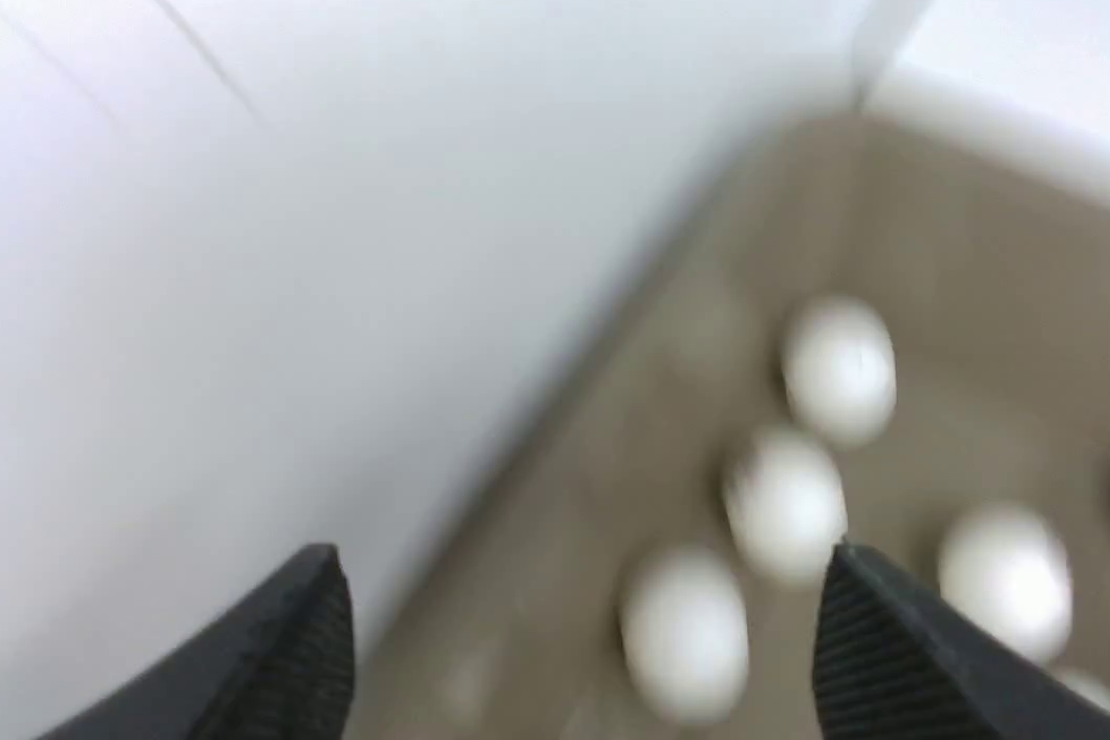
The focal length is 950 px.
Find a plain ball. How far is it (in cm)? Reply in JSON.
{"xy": [685, 622], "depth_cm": 31.0}
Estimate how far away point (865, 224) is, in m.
0.363
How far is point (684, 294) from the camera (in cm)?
30.5
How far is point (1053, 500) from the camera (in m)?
0.369
